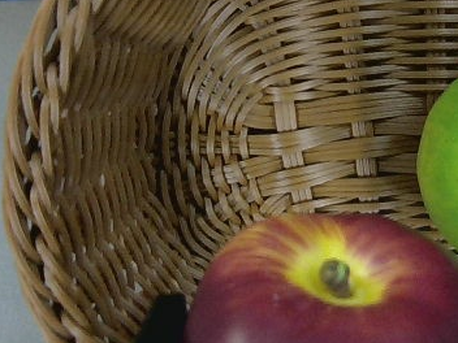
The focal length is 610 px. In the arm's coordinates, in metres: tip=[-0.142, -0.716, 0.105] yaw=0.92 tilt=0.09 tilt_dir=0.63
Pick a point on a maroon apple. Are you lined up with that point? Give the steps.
Maroon apple: at (333, 329)
Spot straight below the gripper: (300, 205)
Gap right in the image ≈ -0.005 m (measured parallel to the ground, though from here the point appears right of the landing spot)
Gap up in the image ≈ 0.016 m (measured parallel to the ground, though from here the point appears below the landing spot)
Image right, in the arm's axes = (cos(yaw), sin(yaw)) = (cos(0.92), sin(0.92)) = (0.606, 0.796)
Image up, in the arm's axes = (-sin(yaw), cos(yaw)) = (-0.796, 0.606)
Move = gap right * image right + gap up * image up = -0.005 * (0.606, 0.796) + 0.016 * (-0.796, 0.606) = (-0.016, 0.006) m
New position = tip + move = (-0.142, -0.716) + (-0.016, 0.006) = (-0.158, -0.710) m
Length of the move = sqrt((-0.016)^2 + 0.006^2) = 0.017 m
Lined up (within 0.02 m)? 0.017 < 0.02, so yes
